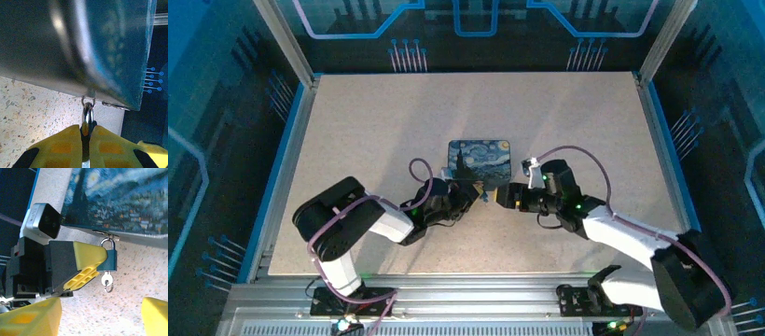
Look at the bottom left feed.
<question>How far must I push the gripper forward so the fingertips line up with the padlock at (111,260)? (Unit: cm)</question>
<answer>7.2 cm from the fingertips.</answer>
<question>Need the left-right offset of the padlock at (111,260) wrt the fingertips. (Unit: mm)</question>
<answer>It comes to 12 mm to the right.</answer>
